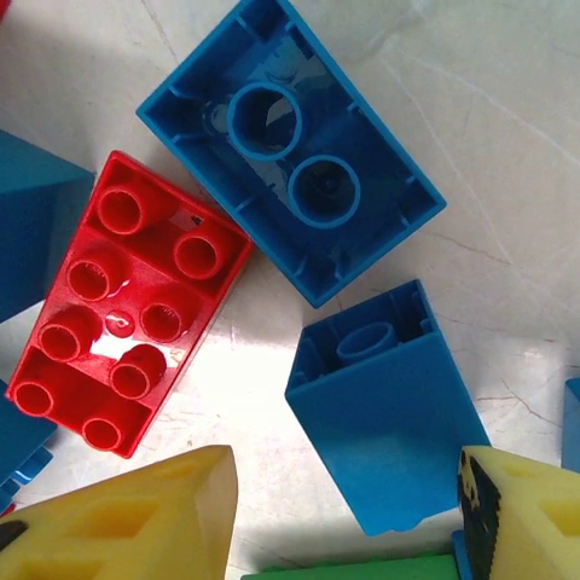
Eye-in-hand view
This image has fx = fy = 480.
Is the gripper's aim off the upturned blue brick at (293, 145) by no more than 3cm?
no

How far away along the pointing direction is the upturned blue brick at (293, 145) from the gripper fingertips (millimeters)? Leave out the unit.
17

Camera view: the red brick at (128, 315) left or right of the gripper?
left

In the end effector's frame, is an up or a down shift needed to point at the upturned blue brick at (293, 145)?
up

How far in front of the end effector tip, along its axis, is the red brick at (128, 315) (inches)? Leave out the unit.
0.7

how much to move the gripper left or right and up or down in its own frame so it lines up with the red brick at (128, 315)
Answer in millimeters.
45 left / 25 up

